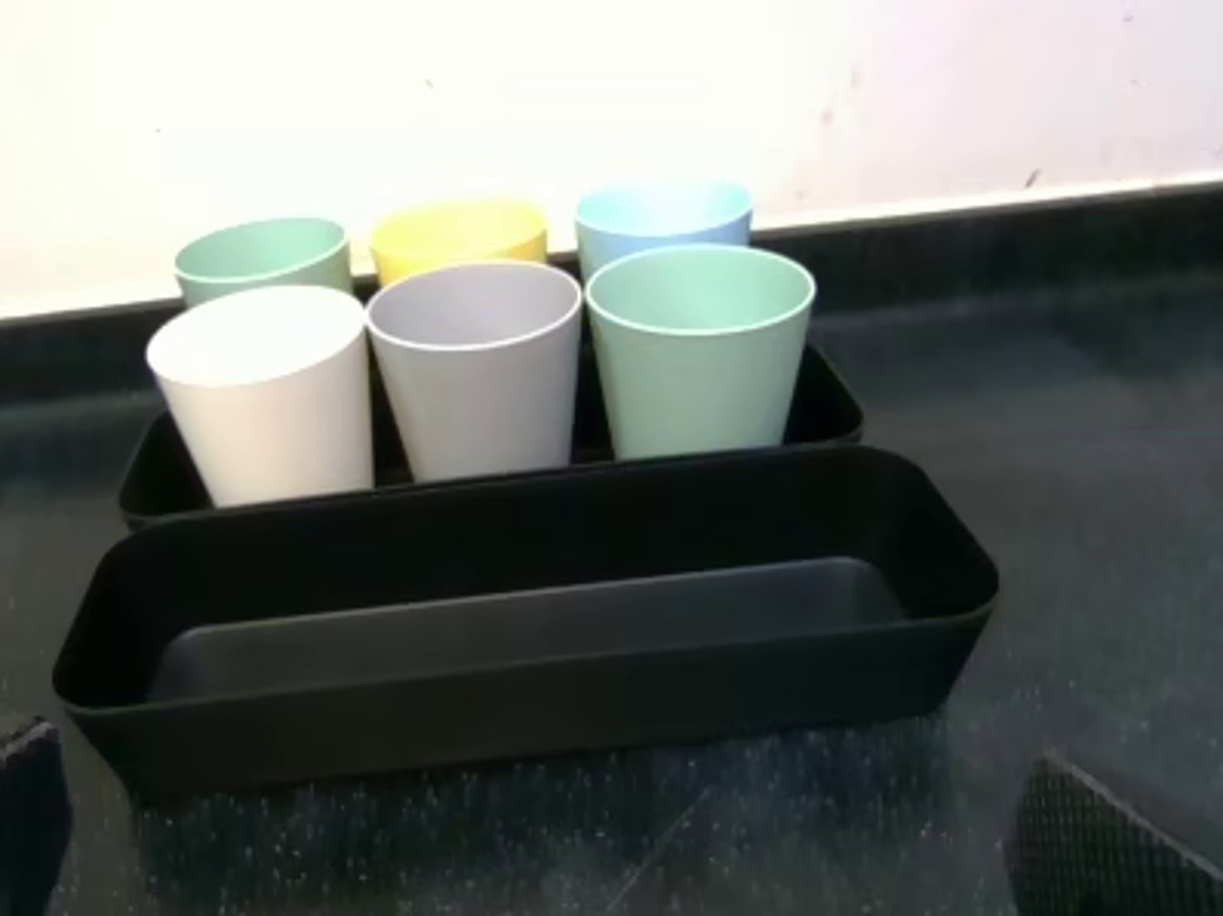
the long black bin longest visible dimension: 27.6 centimeters
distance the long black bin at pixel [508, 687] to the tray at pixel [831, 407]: 18.8 centimeters
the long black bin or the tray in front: the long black bin
